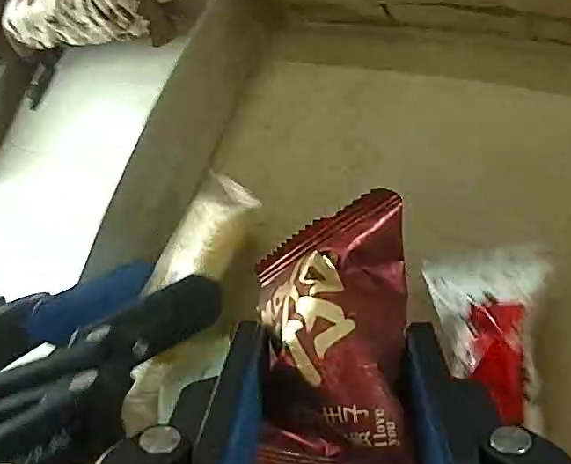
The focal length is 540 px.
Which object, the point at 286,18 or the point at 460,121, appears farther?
the point at 286,18

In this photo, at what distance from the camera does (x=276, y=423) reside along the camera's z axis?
103 millimetres

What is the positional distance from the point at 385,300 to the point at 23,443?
0.09 meters

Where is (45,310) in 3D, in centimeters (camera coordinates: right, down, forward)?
(-9.0, 3.0, 18.7)

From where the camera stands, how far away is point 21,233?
6.947ft

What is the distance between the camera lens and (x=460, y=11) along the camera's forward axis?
183mm

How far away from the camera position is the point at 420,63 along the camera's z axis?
0.657 ft

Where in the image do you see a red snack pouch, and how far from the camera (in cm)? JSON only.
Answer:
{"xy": [333, 331], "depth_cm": 10.1}

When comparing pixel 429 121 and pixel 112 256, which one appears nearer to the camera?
pixel 429 121

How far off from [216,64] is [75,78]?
2299 mm

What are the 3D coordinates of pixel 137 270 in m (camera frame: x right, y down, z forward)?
(-0.060, 0.016, 0.214)

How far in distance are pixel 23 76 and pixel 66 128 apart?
0.81 metres

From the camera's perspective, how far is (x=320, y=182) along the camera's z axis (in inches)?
8.31

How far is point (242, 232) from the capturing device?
218 mm

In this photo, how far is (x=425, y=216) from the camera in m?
0.18

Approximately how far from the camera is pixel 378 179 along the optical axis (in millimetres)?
196

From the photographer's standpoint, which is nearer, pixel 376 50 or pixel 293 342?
pixel 293 342

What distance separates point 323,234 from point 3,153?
291.8cm
